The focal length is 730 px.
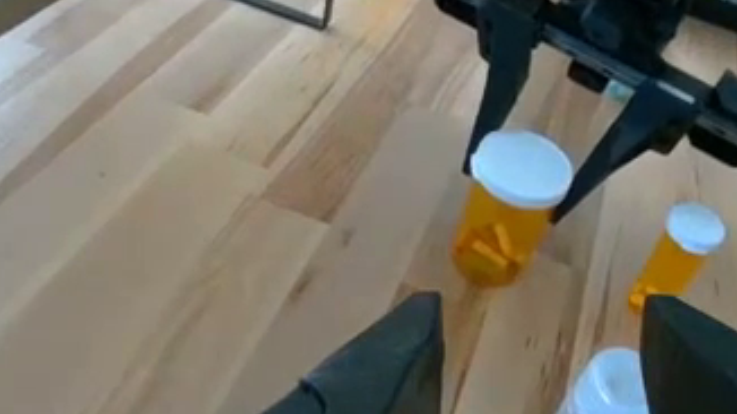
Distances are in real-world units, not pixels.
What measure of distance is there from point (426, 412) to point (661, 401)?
3.1 cm

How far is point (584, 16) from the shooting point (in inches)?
13.21

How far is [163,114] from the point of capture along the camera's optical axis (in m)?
0.413

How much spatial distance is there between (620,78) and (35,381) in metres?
0.281

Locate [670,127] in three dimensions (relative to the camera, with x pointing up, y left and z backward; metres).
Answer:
(0.038, -0.146, -0.336)

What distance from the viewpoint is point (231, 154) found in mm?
399

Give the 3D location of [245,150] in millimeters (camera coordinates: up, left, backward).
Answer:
(30, 63, -404)

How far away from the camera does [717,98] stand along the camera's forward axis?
1.090 feet

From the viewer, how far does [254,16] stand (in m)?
0.494

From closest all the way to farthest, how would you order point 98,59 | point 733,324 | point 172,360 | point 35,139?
1. point 172,360
2. point 733,324
3. point 35,139
4. point 98,59

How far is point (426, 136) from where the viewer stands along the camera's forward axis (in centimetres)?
43.3

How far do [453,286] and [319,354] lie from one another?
0.075m

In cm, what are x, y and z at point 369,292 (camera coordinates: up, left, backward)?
(-4.0, -0.2, -34.5)

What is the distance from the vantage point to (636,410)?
9.82 inches

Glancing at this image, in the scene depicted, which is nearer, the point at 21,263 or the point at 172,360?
the point at 172,360

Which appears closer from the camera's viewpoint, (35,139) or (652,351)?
(652,351)

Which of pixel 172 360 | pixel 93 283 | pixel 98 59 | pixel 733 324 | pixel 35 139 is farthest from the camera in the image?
pixel 98 59

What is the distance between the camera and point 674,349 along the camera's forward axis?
0.281 feet

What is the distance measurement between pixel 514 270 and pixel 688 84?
12.5 cm

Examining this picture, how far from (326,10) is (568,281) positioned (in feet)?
0.818

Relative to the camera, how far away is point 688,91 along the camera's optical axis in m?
0.336

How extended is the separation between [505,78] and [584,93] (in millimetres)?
177

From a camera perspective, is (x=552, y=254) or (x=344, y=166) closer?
(x=552, y=254)
